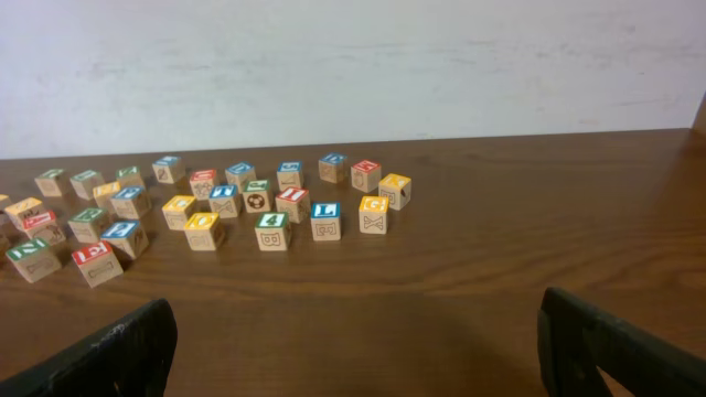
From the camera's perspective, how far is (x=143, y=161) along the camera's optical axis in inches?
23.89

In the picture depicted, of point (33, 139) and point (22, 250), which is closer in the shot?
point (22, 250)

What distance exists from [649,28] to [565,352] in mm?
664

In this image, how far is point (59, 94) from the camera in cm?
59.0

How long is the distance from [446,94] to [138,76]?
499 mm

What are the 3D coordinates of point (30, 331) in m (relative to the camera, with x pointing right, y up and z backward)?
(-0.278, -0.117, -0.309)

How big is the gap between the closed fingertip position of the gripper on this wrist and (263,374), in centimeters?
20.5

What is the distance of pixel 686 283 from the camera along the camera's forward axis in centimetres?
31.5

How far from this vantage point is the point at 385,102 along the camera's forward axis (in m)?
0.591

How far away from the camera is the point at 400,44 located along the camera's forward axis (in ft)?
1.790

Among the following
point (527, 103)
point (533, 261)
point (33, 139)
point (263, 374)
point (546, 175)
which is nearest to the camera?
point (263, 374)

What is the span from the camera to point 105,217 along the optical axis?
41.8 cm

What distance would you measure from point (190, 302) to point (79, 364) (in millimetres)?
288

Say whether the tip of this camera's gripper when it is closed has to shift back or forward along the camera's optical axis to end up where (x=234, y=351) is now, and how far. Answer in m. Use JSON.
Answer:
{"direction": "forward", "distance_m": 0.187}

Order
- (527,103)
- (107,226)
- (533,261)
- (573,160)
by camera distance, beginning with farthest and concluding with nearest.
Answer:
1. (527,103)
2. (573,160)
3. (107,226)
4. (533,261)

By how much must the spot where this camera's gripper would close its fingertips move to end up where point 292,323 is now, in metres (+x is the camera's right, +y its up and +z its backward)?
(-0.048, -0.072, -0.207)

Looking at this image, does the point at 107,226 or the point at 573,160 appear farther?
the point at 573,160

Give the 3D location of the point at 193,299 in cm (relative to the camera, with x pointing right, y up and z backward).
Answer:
(-14.5, -9.5, -33.2)

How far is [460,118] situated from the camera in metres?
0.603

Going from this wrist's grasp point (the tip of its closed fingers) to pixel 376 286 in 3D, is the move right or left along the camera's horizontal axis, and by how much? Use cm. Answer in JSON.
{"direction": "right", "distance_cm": 2.6}

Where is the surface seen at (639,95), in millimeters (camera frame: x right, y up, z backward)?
(474, 166, -579)

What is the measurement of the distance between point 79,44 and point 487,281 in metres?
0.666

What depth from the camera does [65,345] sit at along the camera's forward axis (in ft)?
0.967

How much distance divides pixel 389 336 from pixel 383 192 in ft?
0.633

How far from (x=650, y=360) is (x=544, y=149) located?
0.577 m

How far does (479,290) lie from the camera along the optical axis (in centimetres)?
32.2

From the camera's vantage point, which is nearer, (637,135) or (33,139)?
(637,135)
